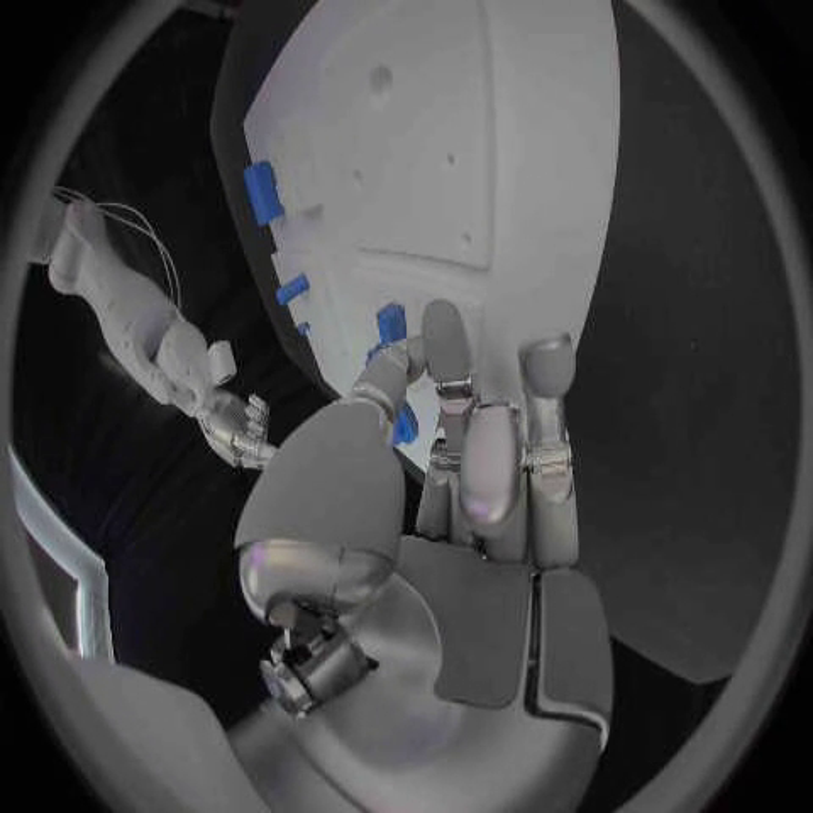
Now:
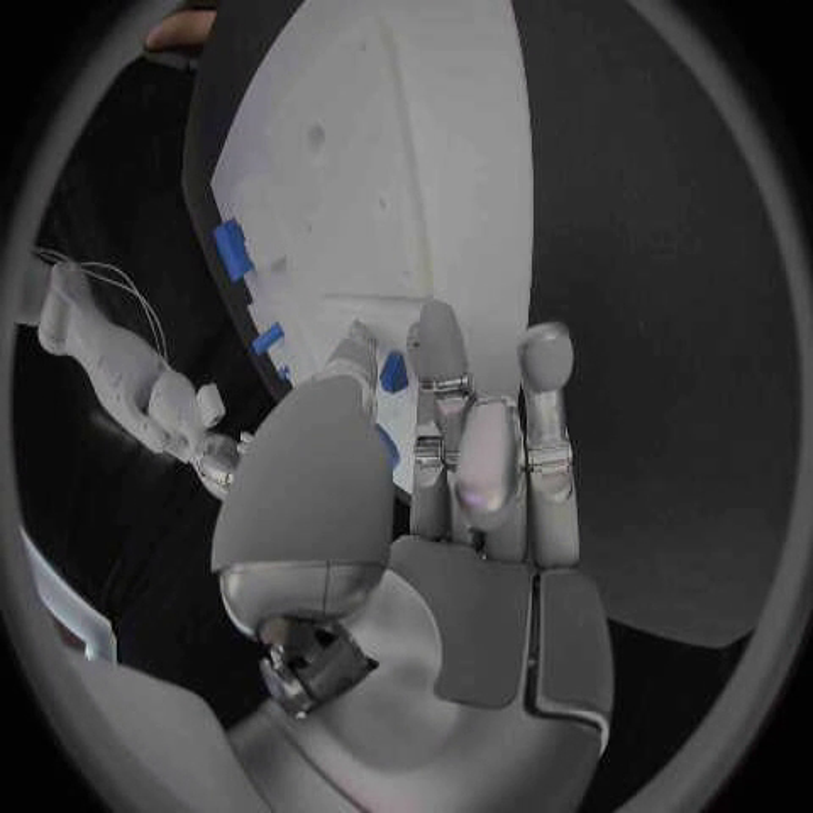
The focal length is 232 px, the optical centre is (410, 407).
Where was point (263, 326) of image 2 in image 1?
[286, 276]
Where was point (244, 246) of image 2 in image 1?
[275, 190]
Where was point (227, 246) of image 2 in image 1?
[256, 189]
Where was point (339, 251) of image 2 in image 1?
[390, 204]
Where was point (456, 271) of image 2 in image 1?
[521, 249]
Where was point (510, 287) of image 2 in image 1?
[575, 278]
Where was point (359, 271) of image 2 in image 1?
[411, 229]
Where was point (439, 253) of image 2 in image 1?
[506, 226]
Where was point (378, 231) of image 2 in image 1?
[440, 189]
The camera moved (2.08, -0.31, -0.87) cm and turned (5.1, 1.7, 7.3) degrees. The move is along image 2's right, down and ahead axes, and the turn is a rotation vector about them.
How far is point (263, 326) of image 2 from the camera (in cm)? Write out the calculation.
Match in image 1: (286, 276)
Lens distortion: too large to triangulate
Estimated depth ≈ 30.4 cm
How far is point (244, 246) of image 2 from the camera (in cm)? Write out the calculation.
Match in image 1: (275, 190)
Lens distortion: too large to triangulate
Estimated depth ≈ 21.1 cm
